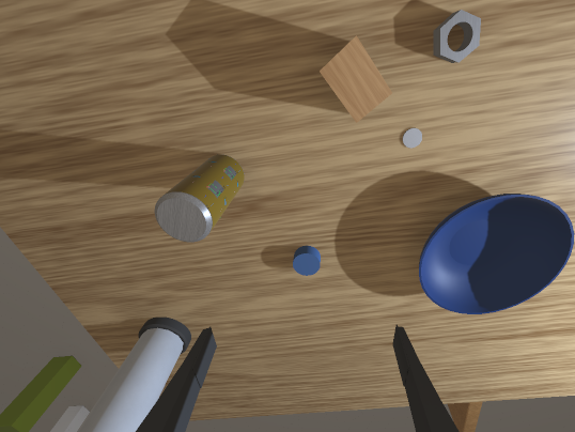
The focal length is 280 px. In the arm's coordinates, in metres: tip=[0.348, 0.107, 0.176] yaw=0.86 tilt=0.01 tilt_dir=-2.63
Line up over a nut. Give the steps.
Nut: at (468, 41)
Spot straight below the gripper: (316, 167)
Gap right in the picture ≈ 0.159 m
Gap up in the picture ≈ 0.134 m
Picture right, in the arm's axes = (cos(yaw), sin(yaw)) = (cos(0.86), sin(0.86)) = (0.652, 0.758)
Picture up, in the arm's axes = (-sin(yaw), cos(yaw)) = (-0.758, 0.652)
Move = gap right × picture right + gap up × picture up = 0.159 × (0.652, 0.758) + 0.134 × (-0.758, 0.652) = (0.002, 0.208) m
New position = tip + move = (0.348, 0.107) + (0.002, 0.208) = (0.350, 0.315) m
Distance to move = √(0.002² + 0.208²) = 0.208 m
Lined up before the move (within 0.02 m)? 0.208 ≥ 0.02, so no
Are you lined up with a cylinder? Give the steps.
Cylinder: at (307, 260)
Spot straight below the gripper: (316, 167)
Gap right in the picture ≈ -0.016 m
Gap up in the picture ≈ -0.134 m
Picture right, in the arm's axes = (cos(yaw), sin(yaw)) = (cos(0.86), sin(0.86)) = (0.652, 0.758)
Picture up, in the arm's axes = (-sin(yaw), cos(yaw)) = (-0.758, 0.652)
Move = gap right × picture right + gap up × picture up = -0.016 × (0.652, 0.758) + (-0.134) × (-0.758, 0.652) = (0.091, -0.099) m
New position = tip + move = (0.348, 0.107) + (0.091, -0.099) = (0.439, 0.008) m
Distance to move = √(0.091² + (-0.099)²) = 0.134 m
Lined up (within 0.02 m)? 0.134 ≥ 0.02, so no
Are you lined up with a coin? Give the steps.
Coin: at (412, 137)
Spot straight below the gripper: (316, 167)
Gap right in the picture ≈ 0.119 m
Gap up in the picture ≈ 0.038 m
Picture right, in the arm's axes = (cos(yaw), sin(yaw)) = (cos(0.86), sin(0.86)) = (0.652, 0.758)
Picture up, in the arm's axes = (-sin(yaw), cos(yaw)) = (-0.758, 0.652)
Move = gap right × picture right + gap up × picture up = 0.119 × (0.652, 0.758) + 0.038 × (-0.758, 0.652) = (0.049, 0.115) m
New position = tip + move = (0.348, 0.107) + (0.049, 0.115) = (0.397, 0.222) m
Distance to move = √(0.049² + 0.115²) = 0.125 m
Lined up (within 0.02 m)? 0.125 ≥ 0.02, so no
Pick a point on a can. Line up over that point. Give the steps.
Can: at (200, 199)
Spot straight below the gripper: (316, 167)
Gap right in the picture ≈ -0.103 m
Gap up in the picture ≈ 0.013 m (measured parallel to the ground, though from here the point appears below the landing spot)
Picture right, in the arm's axes = (cos(yaw), sin(yaw)) = (cos(0.86), sin(0.86)) = (0.652, 0.758)
Picture up, in the arm's axes = (-sin(yaw), cos(yaw)) = (-0.758, 0.652)
Move = gap right × picture right + gap up × picture up = -0.103 × (0.652, 0.758) + 0.013 × (-0.758, 0.652) = (-0.077, -0.070) m
New position = tip + move = (0.348, 0.107) + (-0.077, -0.070) = (0.271, 0.037) m
Distance to move = √((-0.077)² + (-0.070)²) = 0.104 m
Lined up before the move (within 0.02 m)? 0.104 ≥ 0.02, so no
